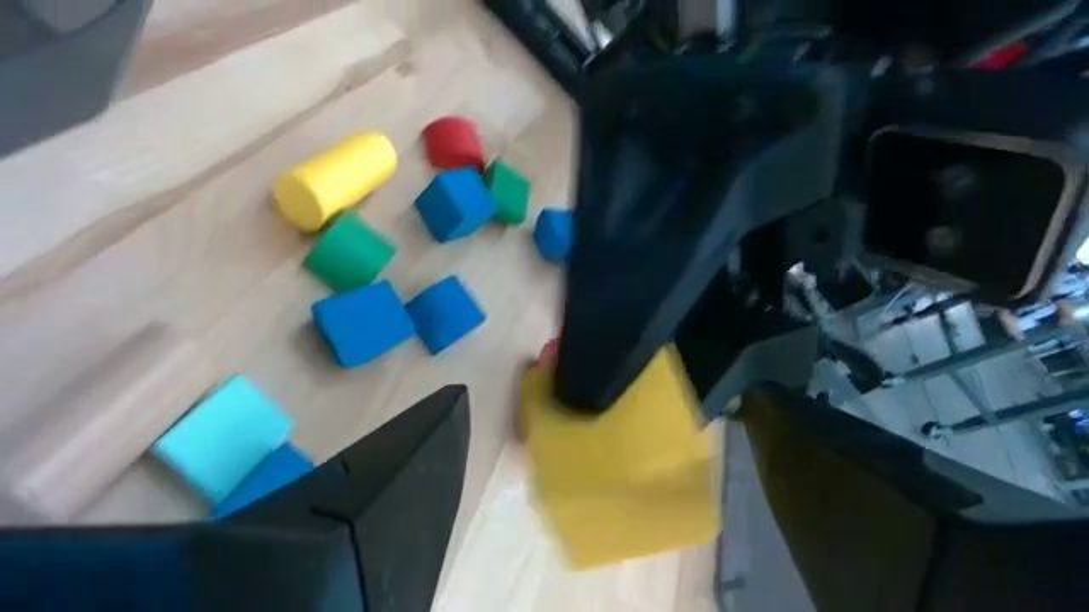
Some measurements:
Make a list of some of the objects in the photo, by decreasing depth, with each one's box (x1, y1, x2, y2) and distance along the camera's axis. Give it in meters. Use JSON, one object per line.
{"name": "green cube", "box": [485, 160, 531, 226], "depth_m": 0.353}
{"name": "red cylinder", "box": [424, 117, 487, 173], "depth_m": 0.343}
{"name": "blue cube", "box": [415, 168, 497, 243], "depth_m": 0.306}
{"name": "blue cube", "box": [407, 275, 487, 355], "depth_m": 0.278}
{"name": "green cube", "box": [303, 211, 396, 294], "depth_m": 0.256}
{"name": "yellow cylinder", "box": [274, 133, 398, 231], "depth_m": 0.249}
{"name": "blue cube", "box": [311, 280, 415, 367], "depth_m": 0.241}
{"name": "turquoise block", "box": [151, 376, 293, 505], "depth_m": 0.188}

